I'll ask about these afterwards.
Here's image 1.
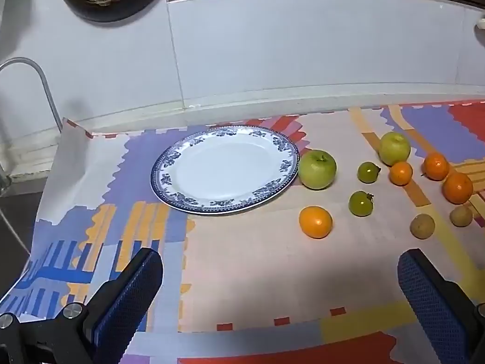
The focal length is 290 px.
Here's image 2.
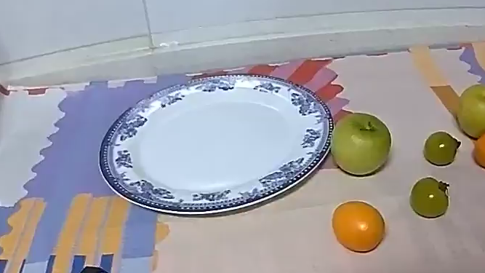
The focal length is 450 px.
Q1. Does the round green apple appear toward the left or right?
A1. right

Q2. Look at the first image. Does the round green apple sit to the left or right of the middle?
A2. right

